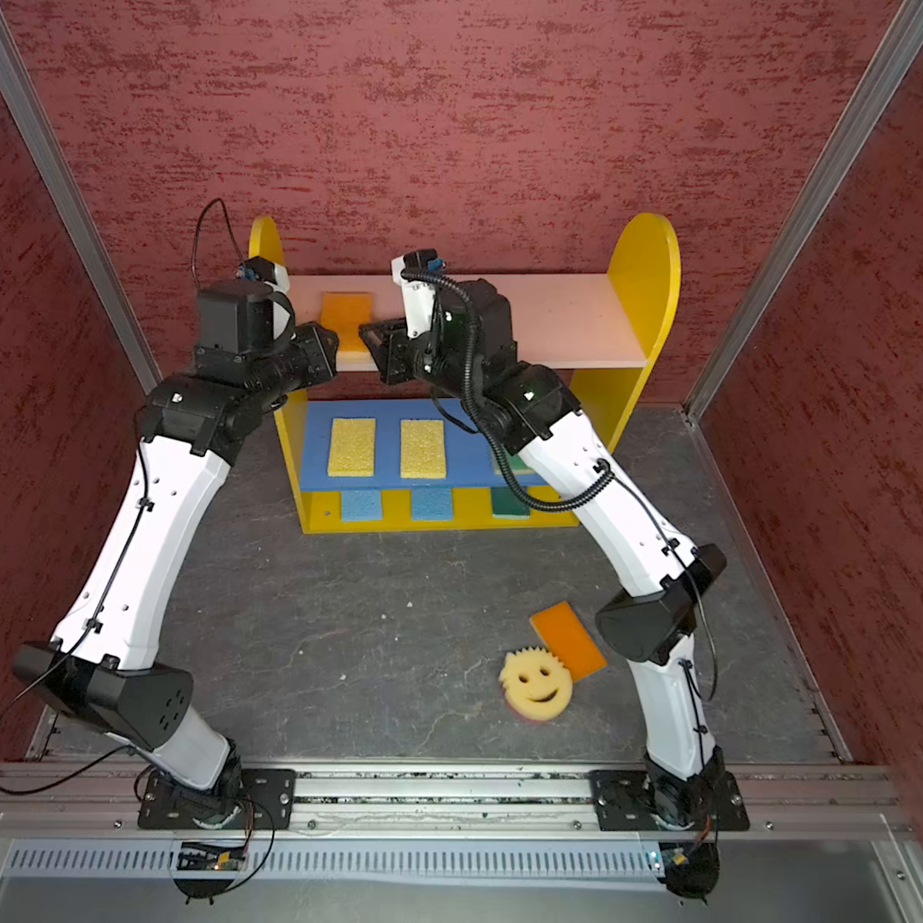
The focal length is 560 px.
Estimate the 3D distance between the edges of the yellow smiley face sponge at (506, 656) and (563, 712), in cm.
10.8
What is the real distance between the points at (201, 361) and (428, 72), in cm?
55.9
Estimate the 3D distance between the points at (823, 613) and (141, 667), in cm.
99.5
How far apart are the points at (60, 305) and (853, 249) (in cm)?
124.5
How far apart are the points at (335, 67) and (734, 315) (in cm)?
84.3
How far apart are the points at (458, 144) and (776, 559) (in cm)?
90.1
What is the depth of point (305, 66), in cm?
76.7
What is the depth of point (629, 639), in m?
0.56
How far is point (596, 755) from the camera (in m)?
0.80
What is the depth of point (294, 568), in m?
0.98
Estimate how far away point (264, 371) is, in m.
0.55
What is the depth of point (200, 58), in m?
0.76
